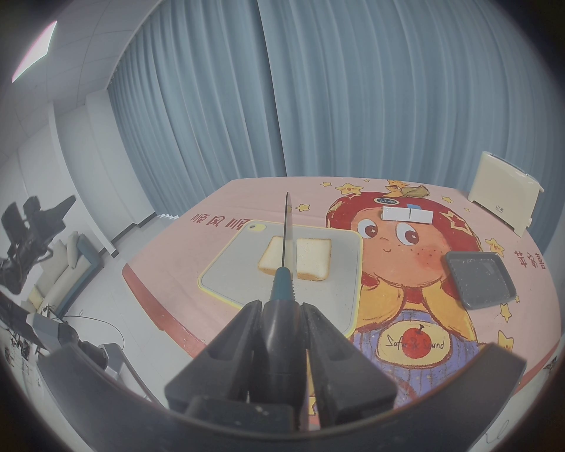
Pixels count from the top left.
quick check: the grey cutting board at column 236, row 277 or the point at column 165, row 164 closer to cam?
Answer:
The grey cutting board at column 236, row 277.
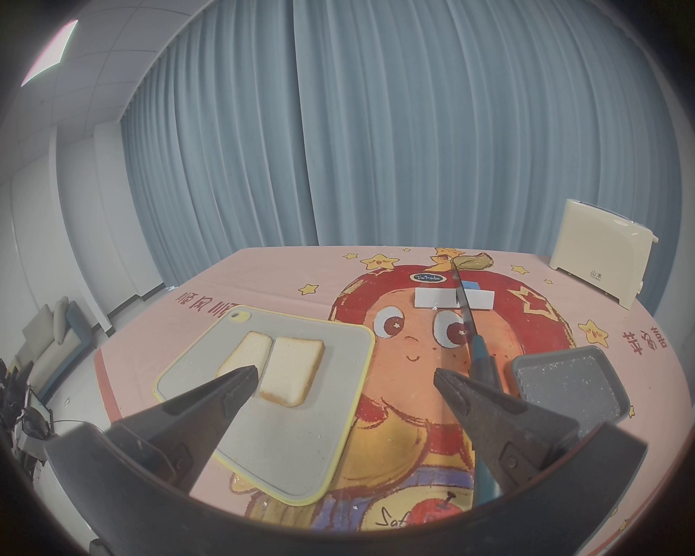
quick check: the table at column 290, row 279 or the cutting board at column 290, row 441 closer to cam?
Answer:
The cutting board.
